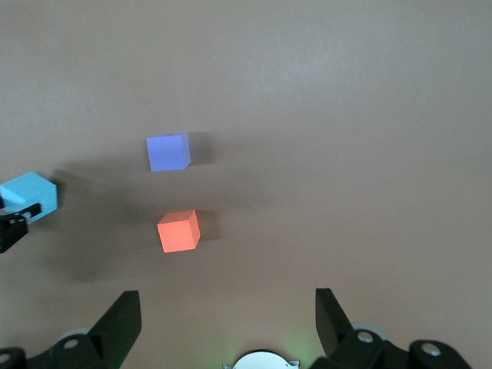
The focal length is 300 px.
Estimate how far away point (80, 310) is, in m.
0.69
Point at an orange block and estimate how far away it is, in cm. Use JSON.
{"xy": [178, 231], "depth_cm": 56.1}
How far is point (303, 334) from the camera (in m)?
0.69
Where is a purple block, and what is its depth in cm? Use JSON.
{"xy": [167, 151], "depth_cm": 52.0}
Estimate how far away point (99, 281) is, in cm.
66.8
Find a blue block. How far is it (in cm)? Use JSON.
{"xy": [31, 196], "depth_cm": 52.5}
